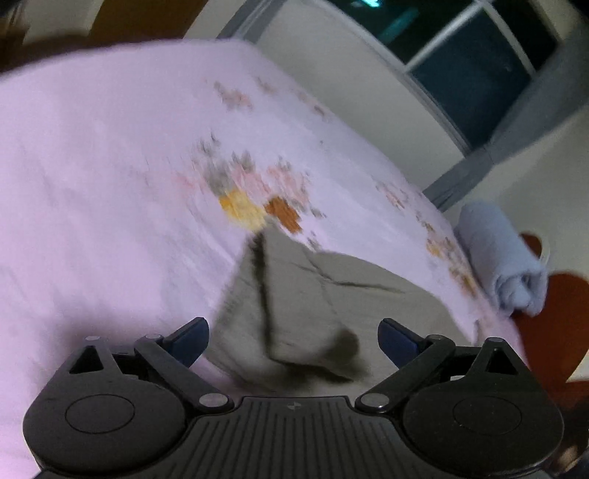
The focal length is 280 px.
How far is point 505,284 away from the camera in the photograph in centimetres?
97.6

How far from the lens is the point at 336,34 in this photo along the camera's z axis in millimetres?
1188

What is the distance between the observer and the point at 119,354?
0.256 feet

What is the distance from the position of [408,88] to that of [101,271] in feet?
5.946

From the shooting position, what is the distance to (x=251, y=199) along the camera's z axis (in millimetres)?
311

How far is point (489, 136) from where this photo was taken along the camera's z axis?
146.4 centimetres

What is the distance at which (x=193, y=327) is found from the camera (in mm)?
118

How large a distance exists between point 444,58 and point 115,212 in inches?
76.54

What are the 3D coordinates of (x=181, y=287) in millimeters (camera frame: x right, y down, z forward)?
(-82, 23, 184)

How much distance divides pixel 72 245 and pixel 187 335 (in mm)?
111

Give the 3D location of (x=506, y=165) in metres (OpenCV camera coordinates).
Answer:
(1.597, -0.690, 1.556)

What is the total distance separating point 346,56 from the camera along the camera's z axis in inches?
49.96

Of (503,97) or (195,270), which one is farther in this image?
(503,97)

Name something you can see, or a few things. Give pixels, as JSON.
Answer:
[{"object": "grey pants", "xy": [295, 313]}]

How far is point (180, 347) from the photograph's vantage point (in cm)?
10.3

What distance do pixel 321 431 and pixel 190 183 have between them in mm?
256

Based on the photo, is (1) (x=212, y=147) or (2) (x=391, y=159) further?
(2) (x=391, y=159)

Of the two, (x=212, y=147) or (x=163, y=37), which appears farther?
(x=163, y=37)
